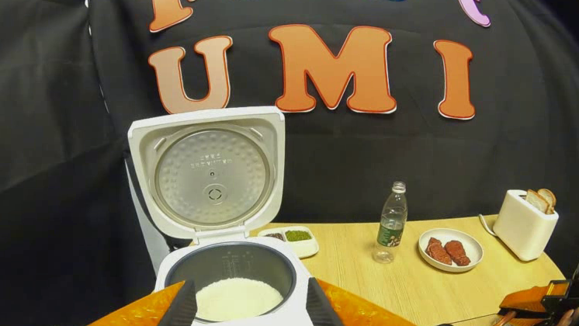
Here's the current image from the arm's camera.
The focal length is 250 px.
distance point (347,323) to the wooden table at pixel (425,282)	520 mm
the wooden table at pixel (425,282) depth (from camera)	451 mm
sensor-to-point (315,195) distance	788 mm
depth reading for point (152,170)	355 mm
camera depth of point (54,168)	494 mm
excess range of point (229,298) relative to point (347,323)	310 mm
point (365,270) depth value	532 mm
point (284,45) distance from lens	665 mm
